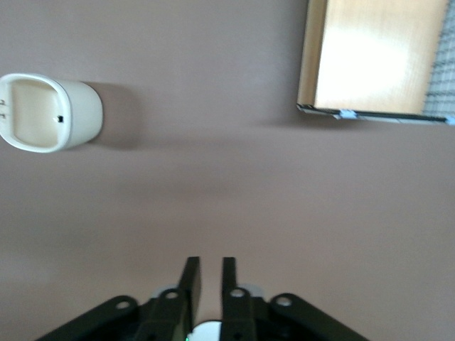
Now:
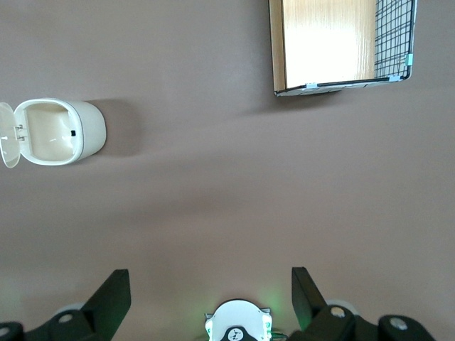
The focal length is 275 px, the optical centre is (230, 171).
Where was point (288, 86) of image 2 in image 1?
[317, 106]
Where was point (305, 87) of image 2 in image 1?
[338, 113]
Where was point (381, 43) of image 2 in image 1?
[439, 71]
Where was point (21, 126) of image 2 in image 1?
[3, 102]
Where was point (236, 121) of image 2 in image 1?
[248, 130]
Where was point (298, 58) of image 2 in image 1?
[334, 74]
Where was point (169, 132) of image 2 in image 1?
[172, 131]
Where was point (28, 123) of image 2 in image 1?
[13, 100]
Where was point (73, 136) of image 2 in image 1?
[60, 122]
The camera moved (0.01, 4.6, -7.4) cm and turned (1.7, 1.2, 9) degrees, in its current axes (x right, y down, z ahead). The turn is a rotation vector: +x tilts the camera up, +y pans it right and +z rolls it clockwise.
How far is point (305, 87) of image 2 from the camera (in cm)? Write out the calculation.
Same point in image 1: (338, 113)
Lens distortion: small
With the camera's turn undone = (338, 113) rotated by (-1.7, -1.2, -9) degrees = (321, 106)
Disparity in y = 106 - 87 = 19 px
Pixels from centre = 106 - 171 = -65 px
Depth = (focal length * move down - pixels from centre * move ahead) / disparity = (275 * 4.6 - (-65) * (-7.4)) / 19 = (1265 - 481) / 19 = 784 / 19 = 41.3 cm
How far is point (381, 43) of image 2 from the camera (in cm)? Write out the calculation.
Same point in image 1: (439, 71)
Lens distortion: small
With the camera's turn undone = (439, 71) rotated by (-1.7, -1.2, -9) degrees = (411, 51)
Disparity in x = 411 - 381 = 30 px
Pixels from centre = 411 - 230 = 181 px
Depth = (focal length * move right - pixels from centre * move ahead) / disparity = (275 * 0.01 - 181 * (-7.4)) / 30 = (2.75 - (-1339.4)) / 30 = 1342.15 / 30 = 44.7 cm
